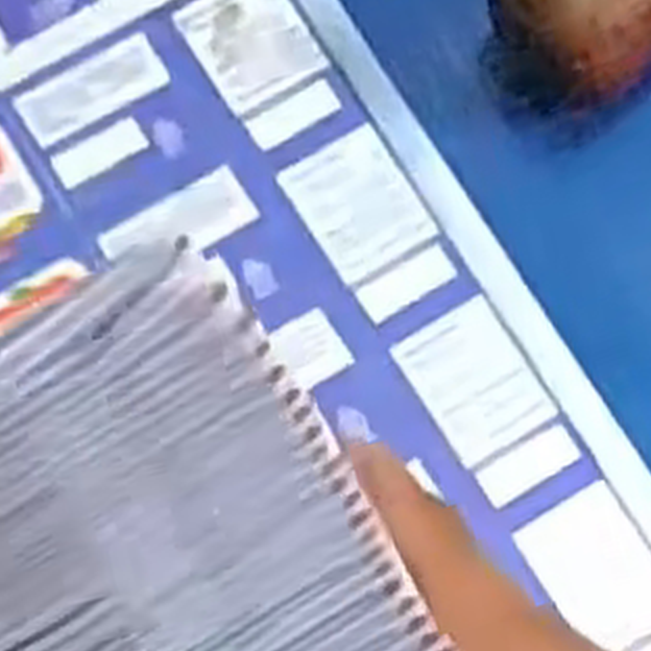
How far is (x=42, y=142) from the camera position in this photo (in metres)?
0.429

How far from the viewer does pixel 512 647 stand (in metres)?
0.232

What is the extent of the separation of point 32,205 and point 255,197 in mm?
59

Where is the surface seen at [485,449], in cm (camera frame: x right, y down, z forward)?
(3.9, 3.1, 38.1)

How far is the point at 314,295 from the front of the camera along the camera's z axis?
402 millimetres

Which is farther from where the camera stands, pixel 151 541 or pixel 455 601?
pixel 455 601

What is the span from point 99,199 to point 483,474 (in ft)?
0.418

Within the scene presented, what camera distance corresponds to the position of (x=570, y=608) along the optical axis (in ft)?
1.194

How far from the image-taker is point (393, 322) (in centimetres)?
39.8

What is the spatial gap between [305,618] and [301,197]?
248mm

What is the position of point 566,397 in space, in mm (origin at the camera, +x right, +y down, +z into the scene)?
(60, 18, 383)

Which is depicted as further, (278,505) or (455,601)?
(455,601)

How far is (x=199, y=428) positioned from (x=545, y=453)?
0.674 ft

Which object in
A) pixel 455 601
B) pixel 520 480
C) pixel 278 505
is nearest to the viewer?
pixel 278 505

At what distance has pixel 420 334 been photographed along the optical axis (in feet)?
1.299

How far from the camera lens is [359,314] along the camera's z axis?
0.399m

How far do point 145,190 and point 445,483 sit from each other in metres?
0.114

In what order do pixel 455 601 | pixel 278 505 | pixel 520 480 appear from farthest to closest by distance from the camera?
1. pixel 520 480
2. pixel 455 601
3. pixel 278 505

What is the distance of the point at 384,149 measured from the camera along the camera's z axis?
41.4 cm

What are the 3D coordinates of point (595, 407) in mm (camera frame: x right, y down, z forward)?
(67, 20, 381)

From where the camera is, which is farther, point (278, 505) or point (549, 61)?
point (549, 61)

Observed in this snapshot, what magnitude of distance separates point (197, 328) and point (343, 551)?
3.3 centimetres

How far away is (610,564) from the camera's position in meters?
0.366
